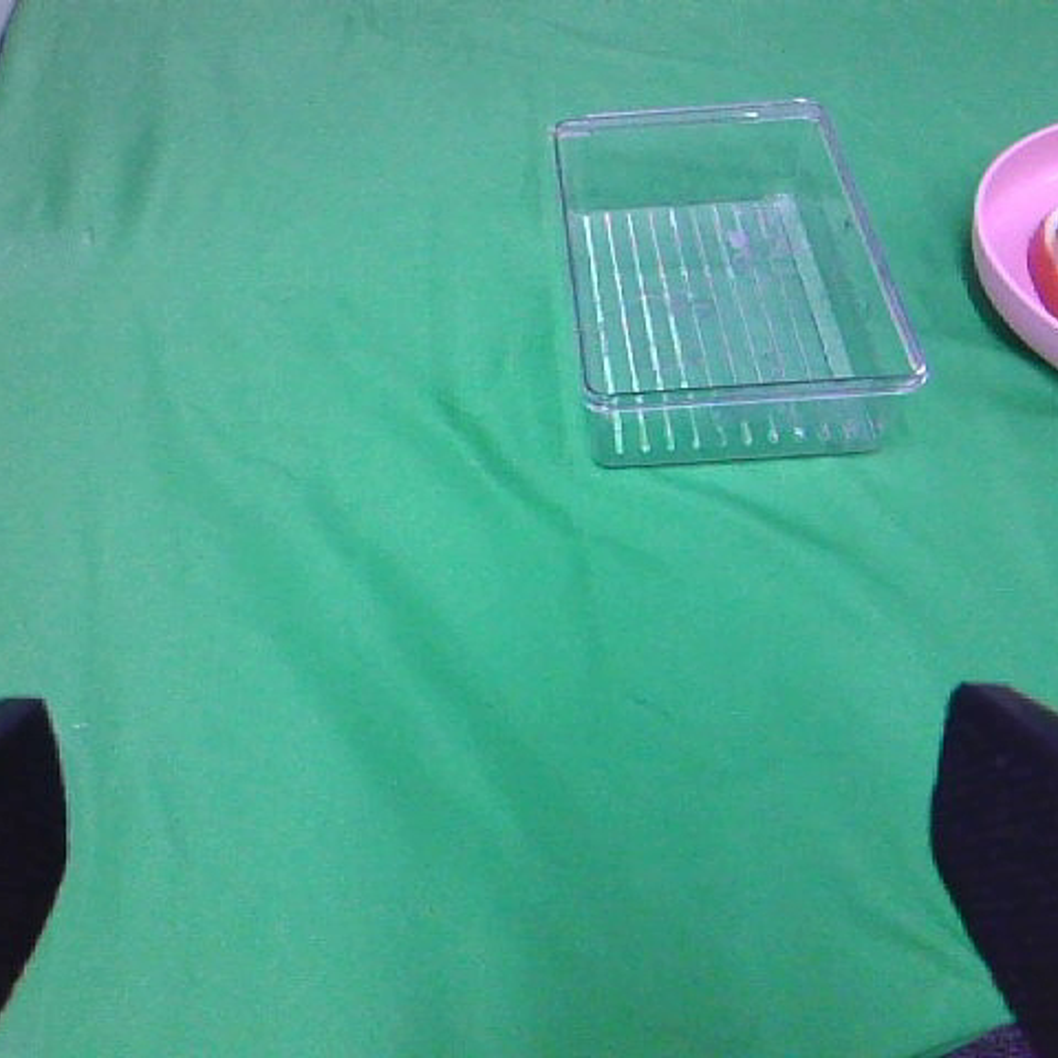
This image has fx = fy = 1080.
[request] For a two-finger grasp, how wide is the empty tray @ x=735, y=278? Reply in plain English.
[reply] The true width of the empty tray @ x=735, y=278 is 14.0cm.
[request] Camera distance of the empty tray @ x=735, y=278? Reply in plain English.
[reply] The empty tray @ x=735, y=278 appears at a camera distance of 52.8cm.
